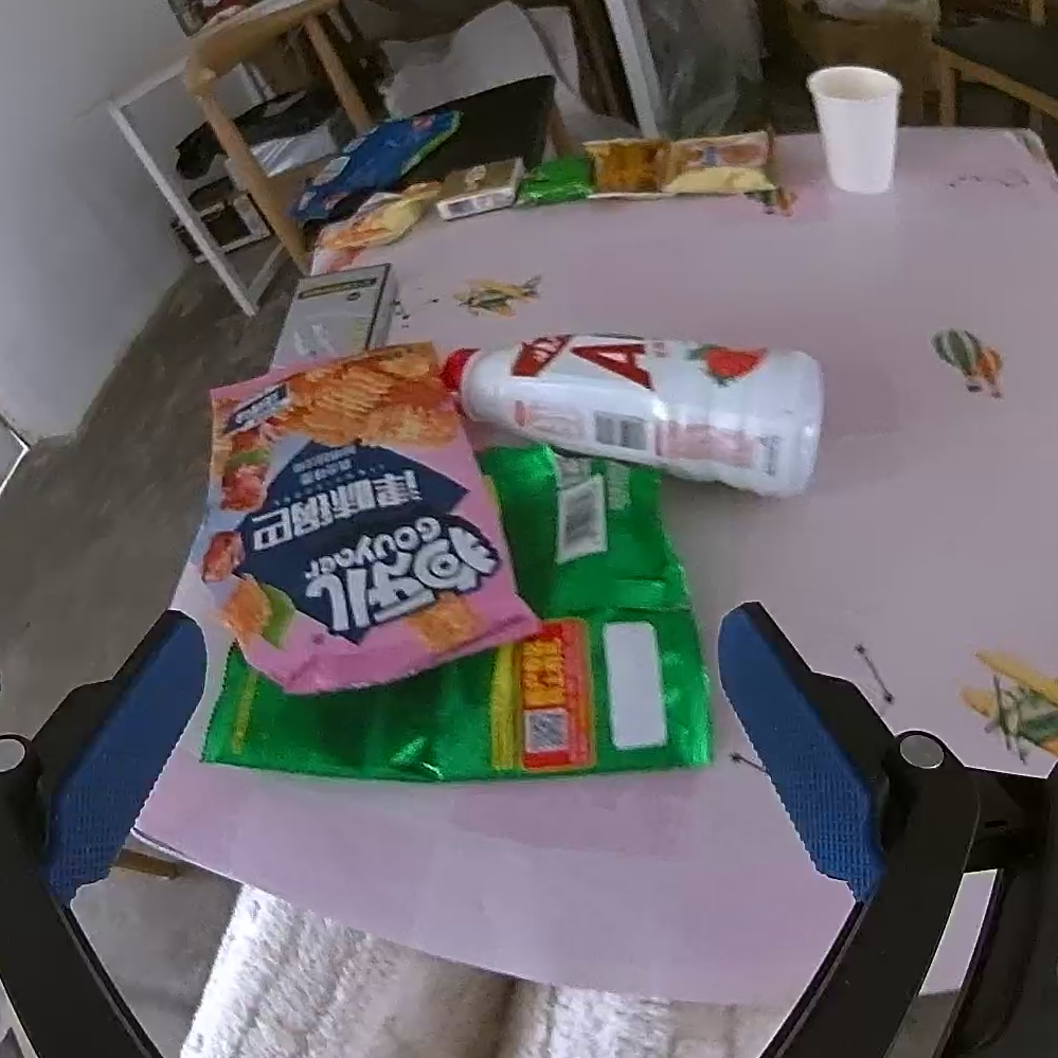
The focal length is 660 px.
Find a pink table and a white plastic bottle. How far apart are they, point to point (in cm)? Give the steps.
Pink table: pixel (978, 486), depth ≈ 22.8 cm
White plastic bottle: pixel (660, 406), depth ≈ 26.0 cm
Difference in the image plane ≈ 15.8 cm
Depth difference = 26.0 - 22.8 = 3.2 cm
Total distance = sqrt(difference in the image plane^2 + depth difference^2) = sqrt(15.8^2 + 3.2^2) = 16.1 cm
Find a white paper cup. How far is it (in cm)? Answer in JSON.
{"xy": [855, 131], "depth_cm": 35.3}
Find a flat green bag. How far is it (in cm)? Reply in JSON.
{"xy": [554, 698], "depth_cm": 23.0}
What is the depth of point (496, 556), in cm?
25.8
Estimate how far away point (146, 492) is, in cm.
134.0
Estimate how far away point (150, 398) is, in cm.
160.8
